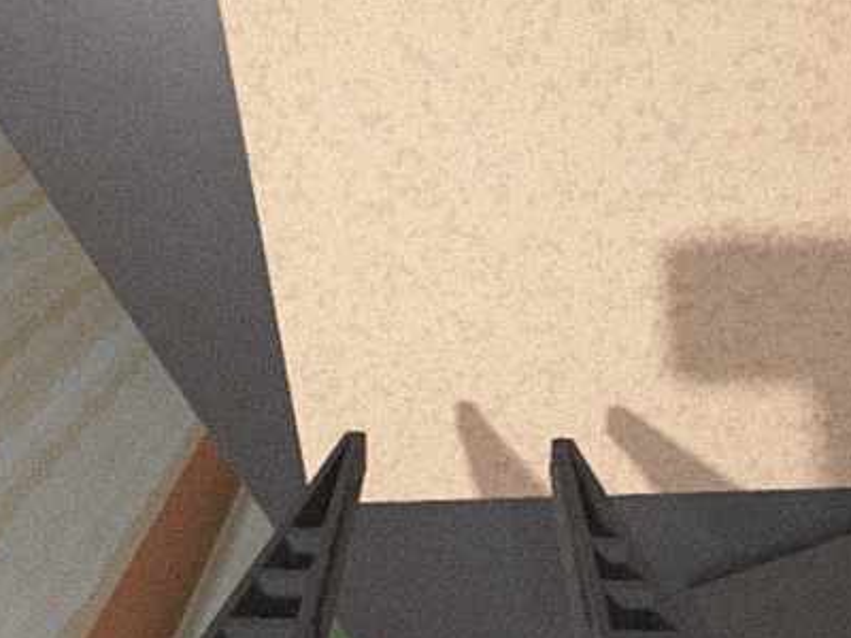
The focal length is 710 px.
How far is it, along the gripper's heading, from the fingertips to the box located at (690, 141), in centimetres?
5.3 centimetres.
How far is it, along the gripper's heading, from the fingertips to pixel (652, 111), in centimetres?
5.3 centimetres.
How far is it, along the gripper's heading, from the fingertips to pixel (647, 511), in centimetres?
7.9 centimetres.
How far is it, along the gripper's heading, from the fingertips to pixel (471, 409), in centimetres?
5.5 centimetres.
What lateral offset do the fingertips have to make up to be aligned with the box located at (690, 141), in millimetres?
50 millimetres to the right.
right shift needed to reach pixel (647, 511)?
Yes.
